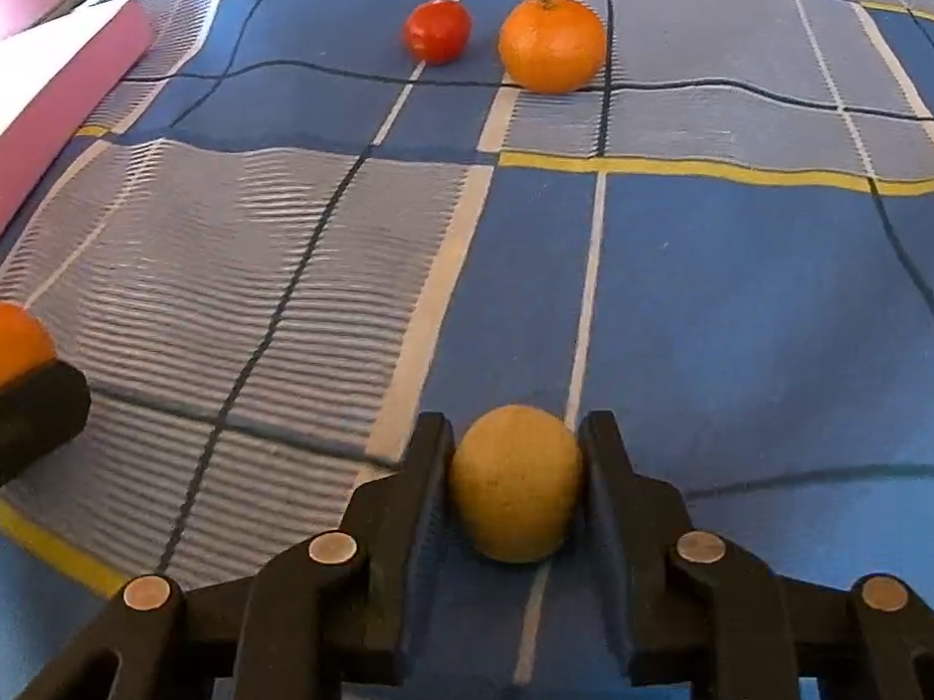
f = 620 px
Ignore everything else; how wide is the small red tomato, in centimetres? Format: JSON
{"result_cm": 2.8}

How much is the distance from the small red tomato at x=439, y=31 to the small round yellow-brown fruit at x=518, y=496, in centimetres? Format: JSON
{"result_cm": 19.1}

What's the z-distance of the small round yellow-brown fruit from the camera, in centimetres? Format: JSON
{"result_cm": 10.1}

